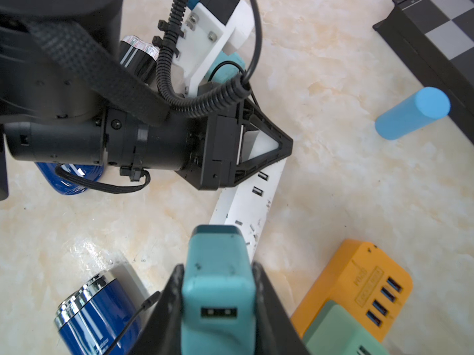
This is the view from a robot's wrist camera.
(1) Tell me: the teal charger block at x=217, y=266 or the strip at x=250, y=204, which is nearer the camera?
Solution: The teal charger block
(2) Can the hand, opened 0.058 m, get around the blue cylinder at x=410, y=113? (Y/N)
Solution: Y
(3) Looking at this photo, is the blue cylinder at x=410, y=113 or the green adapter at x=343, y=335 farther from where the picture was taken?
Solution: The blue cylinder
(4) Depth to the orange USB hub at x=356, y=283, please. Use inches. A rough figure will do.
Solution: About 7 in
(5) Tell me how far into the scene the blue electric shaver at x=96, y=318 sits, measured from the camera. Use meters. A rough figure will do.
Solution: About 0.19 m
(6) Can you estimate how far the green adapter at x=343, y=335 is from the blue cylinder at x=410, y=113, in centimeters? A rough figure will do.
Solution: About 19 cm
